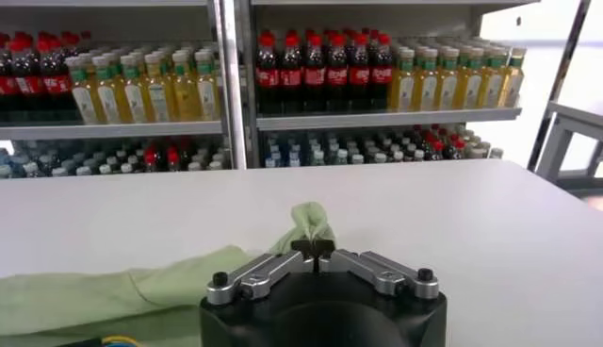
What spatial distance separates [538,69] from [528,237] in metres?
1.60

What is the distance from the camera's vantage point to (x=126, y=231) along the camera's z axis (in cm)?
34.5

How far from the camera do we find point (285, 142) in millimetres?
1220

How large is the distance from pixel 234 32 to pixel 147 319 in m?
0.71

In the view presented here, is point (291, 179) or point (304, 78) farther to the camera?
point (304, 78)

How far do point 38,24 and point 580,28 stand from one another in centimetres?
174.5

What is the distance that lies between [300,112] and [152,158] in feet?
1.66

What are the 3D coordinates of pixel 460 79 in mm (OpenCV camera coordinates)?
(496, -312, 995)

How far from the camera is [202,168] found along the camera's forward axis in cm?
106.8

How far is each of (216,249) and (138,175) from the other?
229mm

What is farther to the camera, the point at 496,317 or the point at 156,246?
the point at 156,246

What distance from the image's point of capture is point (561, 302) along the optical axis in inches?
10.13

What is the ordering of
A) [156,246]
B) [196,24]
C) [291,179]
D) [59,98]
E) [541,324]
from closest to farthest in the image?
[541,324], [156,246], [291,179], [59,98], [196,24]

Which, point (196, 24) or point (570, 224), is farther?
point (196, 24)

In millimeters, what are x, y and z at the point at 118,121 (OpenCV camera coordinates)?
(-573, -172, 950)

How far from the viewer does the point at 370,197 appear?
409 mm

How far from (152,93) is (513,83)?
1.14m

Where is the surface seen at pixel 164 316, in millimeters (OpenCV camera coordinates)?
(-118, 116, 259)

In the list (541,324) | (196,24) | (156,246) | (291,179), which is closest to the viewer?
(541,324)

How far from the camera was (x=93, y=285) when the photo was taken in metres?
0.26

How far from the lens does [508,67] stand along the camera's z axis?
1.00 m

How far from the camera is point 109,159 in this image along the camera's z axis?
1.06m

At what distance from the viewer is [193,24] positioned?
3.819 feet
